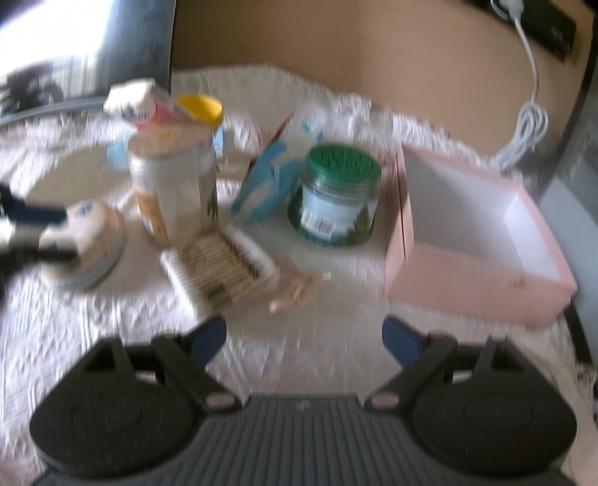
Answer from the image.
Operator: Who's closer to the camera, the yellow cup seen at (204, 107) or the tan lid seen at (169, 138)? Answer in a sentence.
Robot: For the yellow cup seen at (204, 107) versus the tan lid seen at (169, 138), closer to the camera is the tan lid.
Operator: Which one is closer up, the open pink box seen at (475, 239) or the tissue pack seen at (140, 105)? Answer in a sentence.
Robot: Between the open pink box seen at (475, 239) and the tissue pack seen at (140, 105), the one more in the foreground is the tissue pack.
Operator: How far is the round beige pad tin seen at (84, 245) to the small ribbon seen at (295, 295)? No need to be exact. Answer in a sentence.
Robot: The straight-line distance between the round beige pad tin seen at (84, 245) and the small ribbon seen at (295, 295) is 186 millimetres.
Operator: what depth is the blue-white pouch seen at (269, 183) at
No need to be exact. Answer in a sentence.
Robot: From the viewpoint of this photo, the blue-white pouch seen at (269, 183) is 235 millimetres away.
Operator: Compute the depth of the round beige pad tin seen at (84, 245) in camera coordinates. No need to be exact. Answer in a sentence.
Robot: Looking through the camera, the round beige pad tin seen at (84, 245) is about 182 millimetres away.
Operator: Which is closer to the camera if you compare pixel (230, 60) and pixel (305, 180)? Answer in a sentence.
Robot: Between pixel (230, 60) and pixel (305, 180), the lens is nearest to pixel (305, 180).
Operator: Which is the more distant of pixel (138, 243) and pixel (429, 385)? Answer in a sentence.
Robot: Of pixel (138, 243) and pixel (429, 385), the one with the larger depth is pixel (138, 243).
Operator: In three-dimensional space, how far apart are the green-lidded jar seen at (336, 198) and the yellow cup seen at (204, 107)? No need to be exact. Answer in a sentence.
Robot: The Euclidean distance from the green-lidded jar seen at (336, 198) to the yellow cup seen at (204, 107) measures 186 millimetres.
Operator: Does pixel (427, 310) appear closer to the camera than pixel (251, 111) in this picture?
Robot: Yes.
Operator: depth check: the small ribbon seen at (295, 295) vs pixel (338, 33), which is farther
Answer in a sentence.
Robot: Between pixel (338, 33) and the small ribbon seen at (295, 295), the one that lies farther from the camera is pixel (338, 33).
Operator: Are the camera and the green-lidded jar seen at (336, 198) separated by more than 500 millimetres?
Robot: No.
